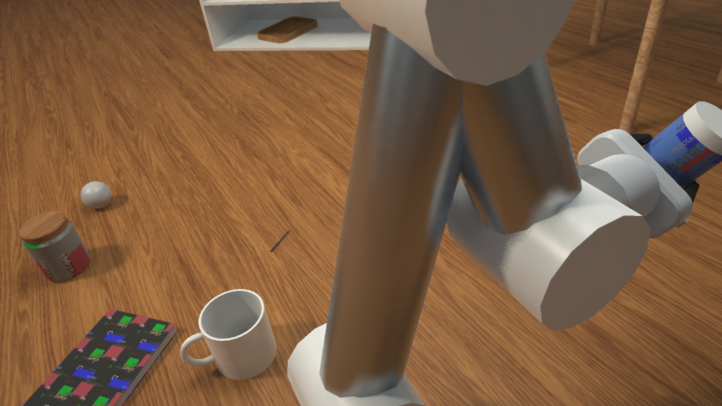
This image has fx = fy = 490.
In camera coordinates, the jar at pixel (55, 246) has a depth of 84 cm.
Of the two, the bottle at pixel (690, 143) and the mug at pixel (232, 322), the one nearest the camera is the bottle.
In the comparison between pixel (213, 314) and pixel (359, 63), the closer to the camera is pixel (213, 314).
The direct distance between the bottle at pixel (690, 143) and the mug at pixel (232, 322) works out to 62 cm.
In this image, the depth of pixel (163, 348) is roughly 74 cm.
The straight-line distance between the ball at pixel (96, 195) and pixel (464, 254) is 75 cm.
Looking at pixel (146, 138) and the ball at pixel (96, 195), what sits nearer the lens is the ball at pixel (96, 195).
Pixel (464, 254) appears at a camera distance of 85 cm.
